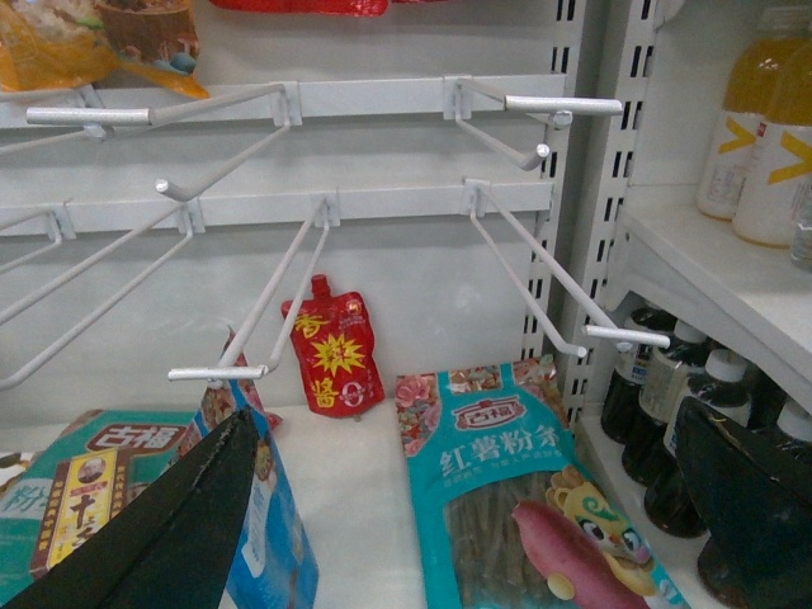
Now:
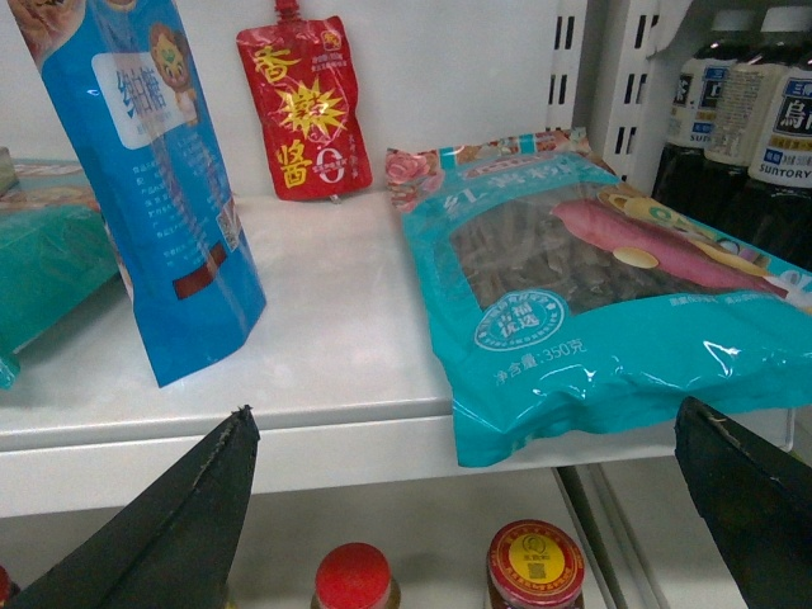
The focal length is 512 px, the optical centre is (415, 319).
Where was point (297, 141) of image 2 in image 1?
[327, 378]
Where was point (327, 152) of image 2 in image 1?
[351, 386]
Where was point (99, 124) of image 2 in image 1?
[241, 573]
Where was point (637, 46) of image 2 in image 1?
[592, 298]
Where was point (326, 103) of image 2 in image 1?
[349, 348]
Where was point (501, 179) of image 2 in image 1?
[482, 445]
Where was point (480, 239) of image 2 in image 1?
[465, 520]
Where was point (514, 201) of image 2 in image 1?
[490, 484]
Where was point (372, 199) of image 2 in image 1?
[385, 412]
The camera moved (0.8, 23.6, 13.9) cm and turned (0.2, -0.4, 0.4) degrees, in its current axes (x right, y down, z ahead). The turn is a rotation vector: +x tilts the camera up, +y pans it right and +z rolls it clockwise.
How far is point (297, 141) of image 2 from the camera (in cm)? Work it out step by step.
Same point in image 1: (327, 378)
Lens distortion: small
With the camera's turn undone = (327, 378) rotated by (-0.2, 0.4, -0.4) degrees = (331, 380)
Shift in y = 380 - 141 = 239 px
Pixels from centre = 380 - 319 = 61 px
Depth = (focal length * move down - pixels from centre * move ahead) / shift = (512 * 23.6 - 61 * 13.9) / 239 = (12083.2 - 847.9) / 239 = 11235.3 / 239 = 47.0 cm
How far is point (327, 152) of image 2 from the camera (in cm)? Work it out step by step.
Same point in image 1: (351, 386)
Lens distortion: small
With the camera's turn undone = (351, 386) rotated by (-0.2, 0.4, -0.4) degrees = (355, 388)
Shift in y = 388 - 152 = 236 px
Pixels from centre = 388 - 319 = 69 px
Depth = (focal length * move down - pixels from centre * move ahead) / shift = (512 * 23.6 - 69 * 13.9) / 236 = (12083.2 - 959.1) / 236 = 11124.1 / 236 = 47.1 cm
